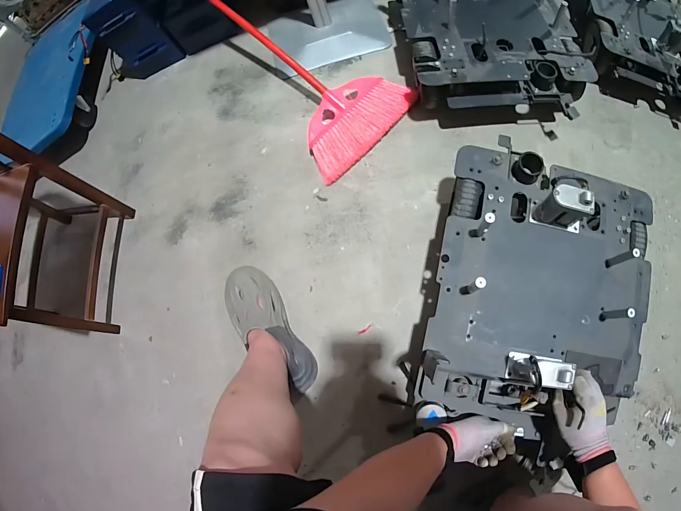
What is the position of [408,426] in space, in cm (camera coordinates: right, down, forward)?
(14.0, 36.4, 73.1)

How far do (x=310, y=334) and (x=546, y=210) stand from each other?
54.6cm

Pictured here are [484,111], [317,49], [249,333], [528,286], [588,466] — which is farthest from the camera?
[317,49]

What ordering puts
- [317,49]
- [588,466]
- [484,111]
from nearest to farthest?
[588,466] → [484,111] → [317,49]

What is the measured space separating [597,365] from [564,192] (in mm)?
316

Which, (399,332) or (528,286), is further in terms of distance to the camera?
(399,332)

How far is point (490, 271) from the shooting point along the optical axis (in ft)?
1.97

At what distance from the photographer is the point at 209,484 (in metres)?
0.30

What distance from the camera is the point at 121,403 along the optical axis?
2.752 ft

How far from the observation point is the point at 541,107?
0.80 m

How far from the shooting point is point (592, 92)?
77.6 cm

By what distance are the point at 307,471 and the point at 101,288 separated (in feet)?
2.56

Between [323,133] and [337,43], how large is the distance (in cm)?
31.3

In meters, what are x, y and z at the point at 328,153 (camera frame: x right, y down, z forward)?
(-0.029, -0.234, 0.837)

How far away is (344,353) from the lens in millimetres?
787

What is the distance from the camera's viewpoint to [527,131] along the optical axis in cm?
80.3

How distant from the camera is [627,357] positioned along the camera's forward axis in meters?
0.51

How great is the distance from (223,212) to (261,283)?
0.24 metres

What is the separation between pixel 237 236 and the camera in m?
0.88

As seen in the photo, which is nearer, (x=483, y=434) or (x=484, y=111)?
(x=483, y=434)

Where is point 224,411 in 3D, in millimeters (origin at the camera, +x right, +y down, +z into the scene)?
(-152, 196, 436)

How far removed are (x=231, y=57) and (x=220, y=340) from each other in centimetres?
83.8

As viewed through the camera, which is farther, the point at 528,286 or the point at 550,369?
the point at 528,286
